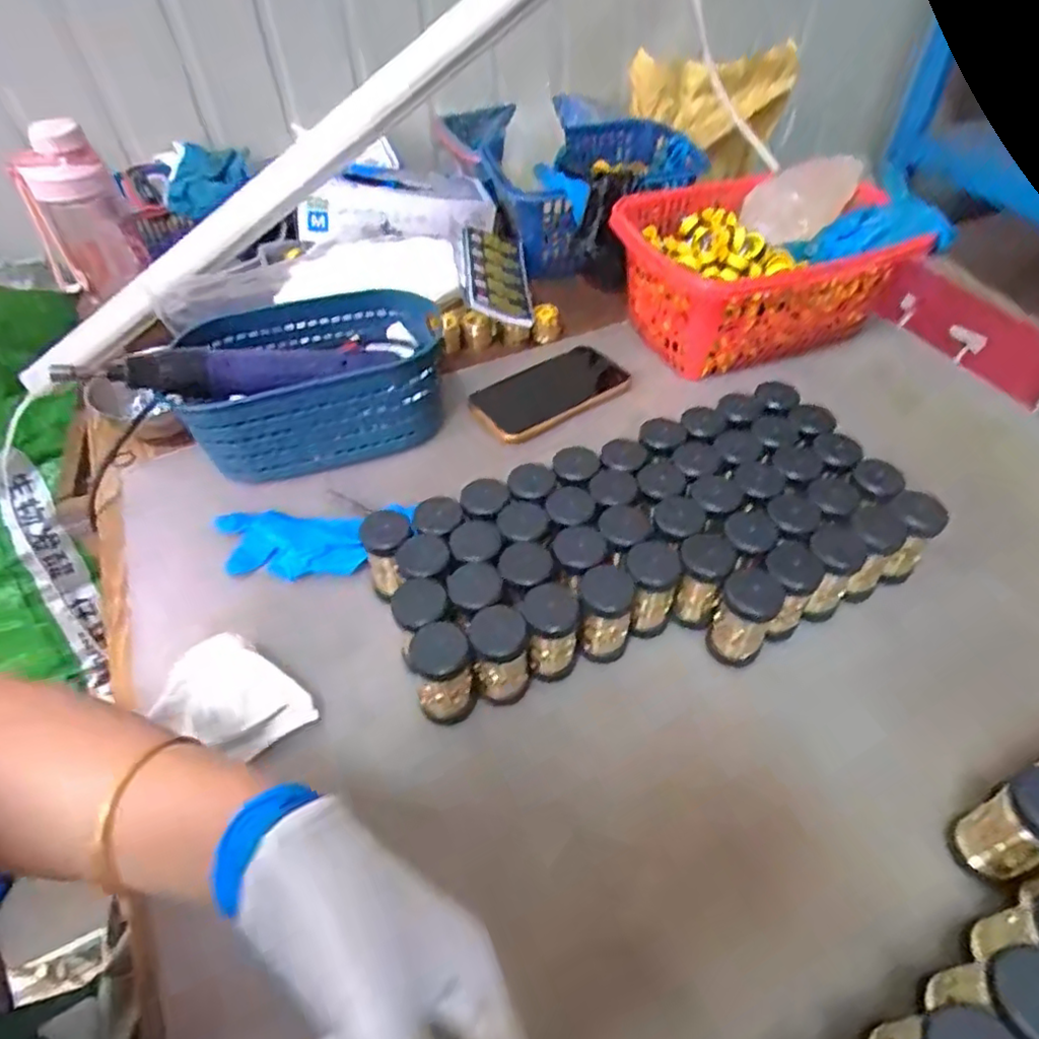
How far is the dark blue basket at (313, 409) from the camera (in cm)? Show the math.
Edges: (172, 409), (440, 360)
Physical span ≈ 24.2 cm
Apparent span = √((440 - 172)² + (409 - 360)²) = 272 px
Focal length ≈ 640 px
Distance from the camera = focal length × physical span / apparent span = 640 × 24.2 / 272 = 56.9 cm
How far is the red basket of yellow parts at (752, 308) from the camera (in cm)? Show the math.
Edges: (626, 300), (933, 236)
Physical span ≈ 31.6 cm
Apparent span = √((933 - 626)² + (300 - 236)²) = 314 px
Distance from the camera = focal length × physical span / apparent span = 640 × 31.6 / 314 = 64.4 cm
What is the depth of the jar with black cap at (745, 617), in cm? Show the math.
Edges: (765, 571), (719, 662)
Physical span ≈ 6.6 cm
Apparent span = √((765 - 719)² + (662 - 571)²) = 102 px
Distance from the camera = focal length × physical span / apparent span = 640 × 6.6 / 102 = 41.4 cm
